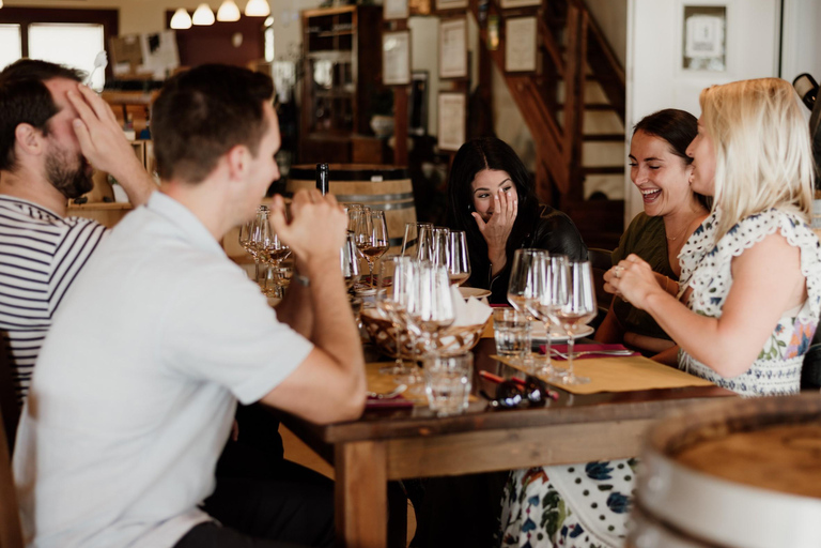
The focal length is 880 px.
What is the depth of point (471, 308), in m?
1.928
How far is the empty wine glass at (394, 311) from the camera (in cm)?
171.4
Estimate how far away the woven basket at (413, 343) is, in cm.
184.4
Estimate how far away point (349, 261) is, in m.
2.287
